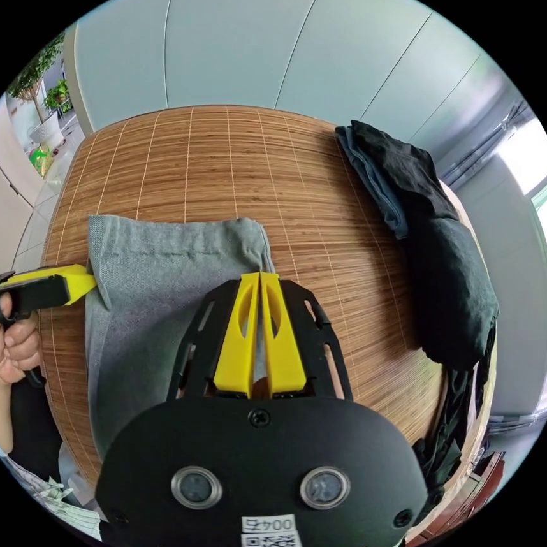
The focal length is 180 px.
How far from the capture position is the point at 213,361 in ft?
0.208

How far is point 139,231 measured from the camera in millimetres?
171

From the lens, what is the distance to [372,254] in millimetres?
276

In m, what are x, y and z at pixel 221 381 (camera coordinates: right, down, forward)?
(-0.019, 0.040, 0.057)

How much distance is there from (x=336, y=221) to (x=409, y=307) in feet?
0.680

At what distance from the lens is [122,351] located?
0.444ft

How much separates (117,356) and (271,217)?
0.842ft

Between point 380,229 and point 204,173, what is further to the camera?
point 380,229

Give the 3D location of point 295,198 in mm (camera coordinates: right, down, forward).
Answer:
(35, -116, 262)

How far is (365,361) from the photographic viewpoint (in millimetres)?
216

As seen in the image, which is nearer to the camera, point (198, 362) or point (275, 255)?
point (198, 362)

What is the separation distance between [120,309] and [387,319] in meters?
0.369

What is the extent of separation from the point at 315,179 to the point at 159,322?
1.046 ft

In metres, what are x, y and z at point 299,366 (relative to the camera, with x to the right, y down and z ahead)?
(0.011, 0.036, 0.064)

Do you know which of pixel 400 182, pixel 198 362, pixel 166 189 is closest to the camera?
pixel 198 362

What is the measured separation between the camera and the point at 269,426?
4.0 centimetres

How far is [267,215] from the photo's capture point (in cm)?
23.8

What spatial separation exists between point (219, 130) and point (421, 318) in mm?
498

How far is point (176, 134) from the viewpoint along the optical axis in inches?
8.95

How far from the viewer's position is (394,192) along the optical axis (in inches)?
10.90

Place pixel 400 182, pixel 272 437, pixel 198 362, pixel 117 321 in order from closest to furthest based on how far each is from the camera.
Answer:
pixel 272 437 < pixel 198 362 < pixel 117 321 < pixel 400 182

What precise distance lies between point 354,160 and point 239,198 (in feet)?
0.880
